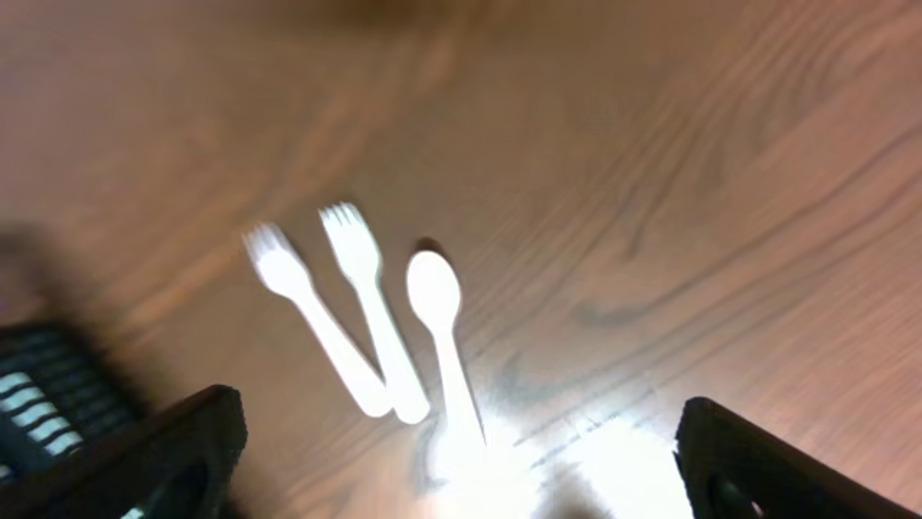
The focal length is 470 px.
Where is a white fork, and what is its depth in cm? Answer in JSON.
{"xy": [280, 267], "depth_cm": 33.2}
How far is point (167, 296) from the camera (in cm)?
34.0
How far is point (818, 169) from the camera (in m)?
0.302
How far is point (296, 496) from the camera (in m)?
0.350
